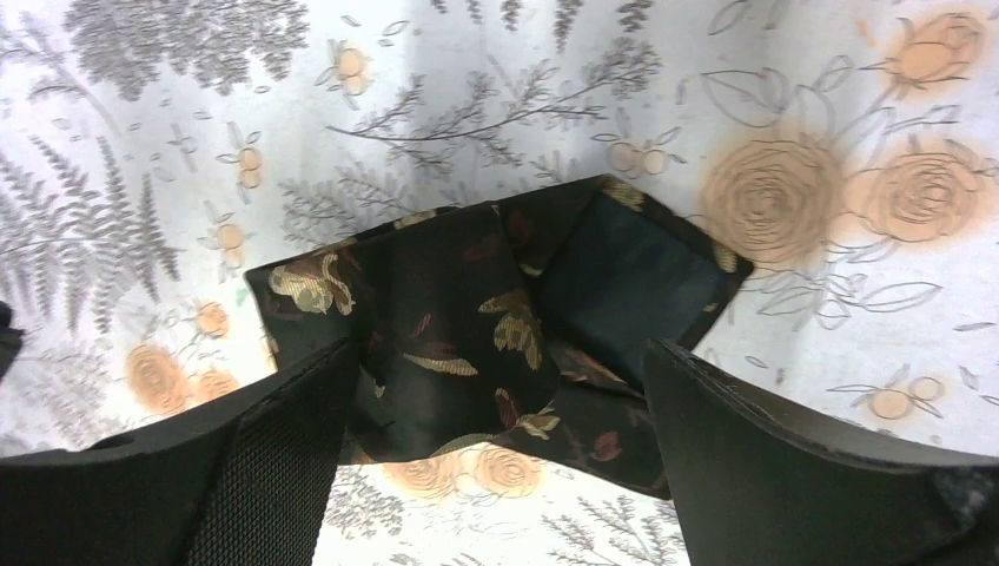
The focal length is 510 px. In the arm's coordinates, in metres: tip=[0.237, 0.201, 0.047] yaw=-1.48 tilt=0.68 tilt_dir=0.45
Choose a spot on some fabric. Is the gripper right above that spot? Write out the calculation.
Fabric: at (567, 264)
Where the gripper would land: (501, 351)
Offset right in the image: about 0.012 m
Offset up in the image: about 0.019 m
Image right, in the arm's axes = (cos(yaw), sin(yaw)) = (cos(-1.48), sin(-1.48)) = (0.091, -0.996)
Image up, in the arm's axes = (-sin(yaw), cos(yaw)) = (0.996, 0.091)
Move = offset right * image right + offset up * image up = 0.012 * (0.091, -0.996) + 0.019 * (0.996, 0.091) = (0.020, -0.010) m
Target = tip + move = (0.237, 0.201) + (0.020, -0.010) = (0.257, 0.191) m
Length of the move = sqrt(0.020^2 + (-0.010)^2) = 0.022 m
Lined up (within 0.02 m)? 0.022 >= 0.02, so no
